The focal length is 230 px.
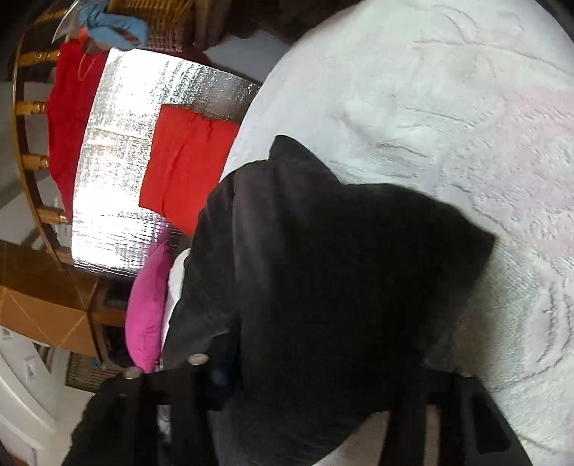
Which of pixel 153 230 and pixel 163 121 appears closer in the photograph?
pixel 163 121

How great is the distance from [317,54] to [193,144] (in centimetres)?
55.1

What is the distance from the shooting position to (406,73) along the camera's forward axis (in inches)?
3.93

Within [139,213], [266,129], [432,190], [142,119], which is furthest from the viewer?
[139,213]

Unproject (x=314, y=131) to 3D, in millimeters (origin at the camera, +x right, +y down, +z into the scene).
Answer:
(22, -85, 178)

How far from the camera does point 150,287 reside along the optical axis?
21.91 inches

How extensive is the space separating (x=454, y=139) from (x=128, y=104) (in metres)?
0.971

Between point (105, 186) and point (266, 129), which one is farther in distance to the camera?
point (105, 186)

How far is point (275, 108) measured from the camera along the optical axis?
0.298 metres

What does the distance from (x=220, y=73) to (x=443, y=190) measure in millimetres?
924

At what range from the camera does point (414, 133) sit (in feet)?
0.305

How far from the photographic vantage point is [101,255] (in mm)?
818

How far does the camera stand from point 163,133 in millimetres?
690

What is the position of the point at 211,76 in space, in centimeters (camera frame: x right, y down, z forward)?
(-28.8, -60.1, 70.0)

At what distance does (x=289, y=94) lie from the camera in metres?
0.261

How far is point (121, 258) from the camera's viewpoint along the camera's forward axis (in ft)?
2.870

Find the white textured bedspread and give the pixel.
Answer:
[461,119]

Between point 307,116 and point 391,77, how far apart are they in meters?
0.097
